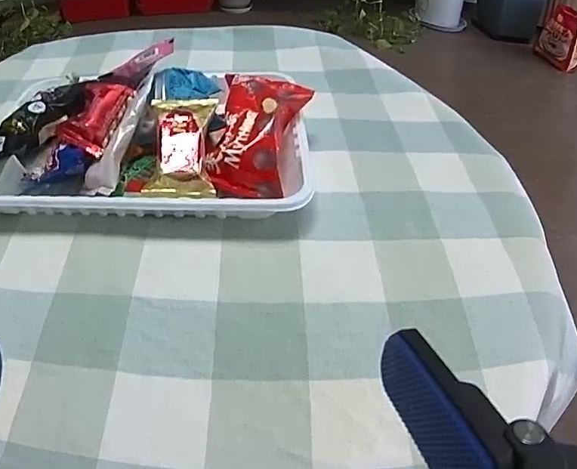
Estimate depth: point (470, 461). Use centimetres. 7.4 centimetres
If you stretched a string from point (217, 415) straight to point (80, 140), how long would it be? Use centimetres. 21.7 centimetres
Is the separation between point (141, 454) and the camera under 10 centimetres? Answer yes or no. no
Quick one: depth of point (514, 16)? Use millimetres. 1760 millimetres
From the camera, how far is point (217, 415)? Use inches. 8.6 inches
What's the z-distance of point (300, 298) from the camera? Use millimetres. 276 millimetres
